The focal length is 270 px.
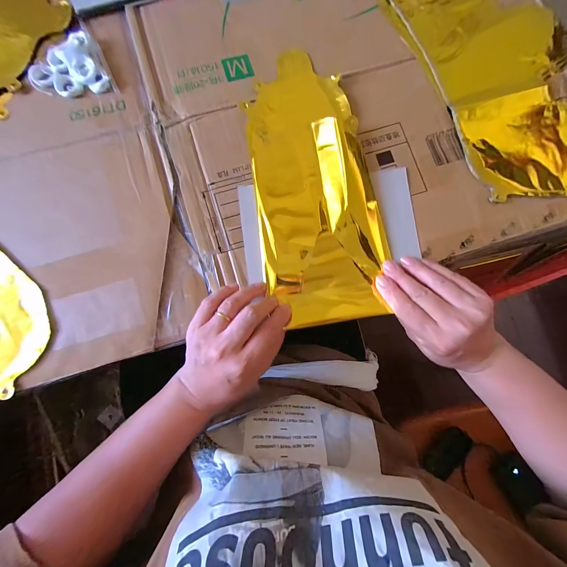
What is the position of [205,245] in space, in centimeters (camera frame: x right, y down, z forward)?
(-8.6, -4.1, 29.5)

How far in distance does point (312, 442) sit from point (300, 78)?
418 mm

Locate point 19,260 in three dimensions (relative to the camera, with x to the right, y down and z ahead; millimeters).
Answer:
(-278, -24, 284)

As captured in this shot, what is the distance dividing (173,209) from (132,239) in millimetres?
55

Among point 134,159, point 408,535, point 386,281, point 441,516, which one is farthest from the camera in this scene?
point 134,159

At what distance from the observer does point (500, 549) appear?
0.201m

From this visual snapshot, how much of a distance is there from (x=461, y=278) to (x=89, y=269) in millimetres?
376

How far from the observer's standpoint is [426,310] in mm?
256

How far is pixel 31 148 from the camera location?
31.1 cm

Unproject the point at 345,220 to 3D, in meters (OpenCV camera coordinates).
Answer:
(0.068, -0.069, 0.296)

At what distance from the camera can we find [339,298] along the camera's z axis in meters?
0.298

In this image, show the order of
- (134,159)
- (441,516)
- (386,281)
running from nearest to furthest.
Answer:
(441,516) → (386,281) → (134,159)

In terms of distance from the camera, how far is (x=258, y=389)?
0.344 metres

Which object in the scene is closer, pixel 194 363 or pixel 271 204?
pixel 194 363

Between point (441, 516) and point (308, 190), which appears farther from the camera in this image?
point (308, 190)

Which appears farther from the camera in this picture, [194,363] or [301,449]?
[301,449]

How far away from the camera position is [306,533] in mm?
176

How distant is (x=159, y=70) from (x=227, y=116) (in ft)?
0.357

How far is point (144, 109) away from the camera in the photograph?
319 mm

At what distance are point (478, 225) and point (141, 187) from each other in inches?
15.10

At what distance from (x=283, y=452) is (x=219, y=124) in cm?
37.1

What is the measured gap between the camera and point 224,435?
289 mm

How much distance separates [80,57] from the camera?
0.314 meters
